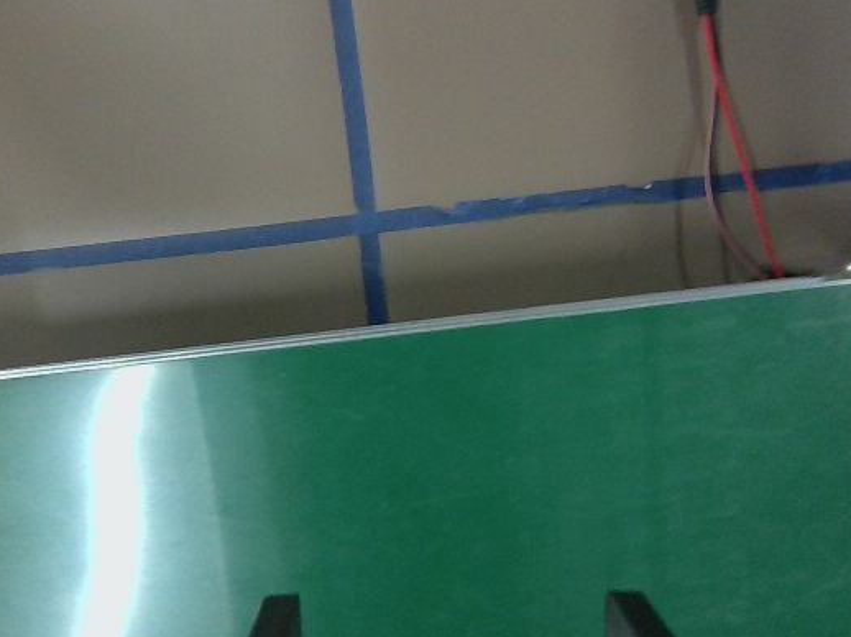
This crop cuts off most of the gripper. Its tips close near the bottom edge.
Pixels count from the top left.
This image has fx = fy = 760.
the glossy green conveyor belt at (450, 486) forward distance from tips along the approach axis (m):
0.14
